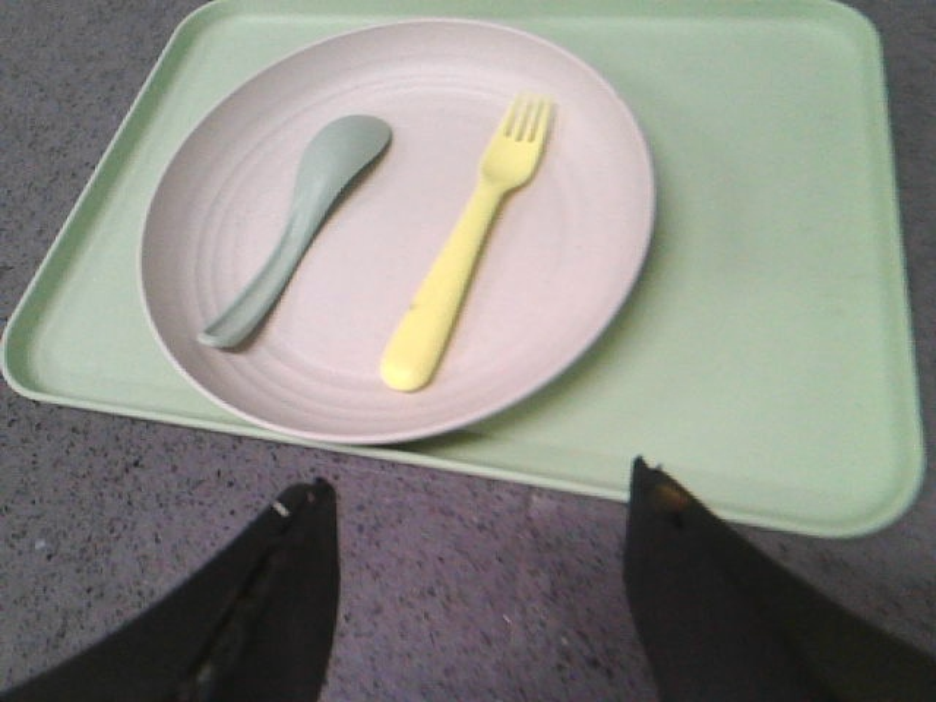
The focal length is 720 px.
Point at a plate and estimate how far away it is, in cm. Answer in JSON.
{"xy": [560, 263], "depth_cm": 31.7}
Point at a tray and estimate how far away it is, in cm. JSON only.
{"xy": [752, 369], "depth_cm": 27.9}
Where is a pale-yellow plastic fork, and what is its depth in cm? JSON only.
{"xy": [417, 344], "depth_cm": 30.2}
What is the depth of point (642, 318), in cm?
29.7
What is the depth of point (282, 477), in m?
0.292
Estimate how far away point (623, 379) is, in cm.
28.5
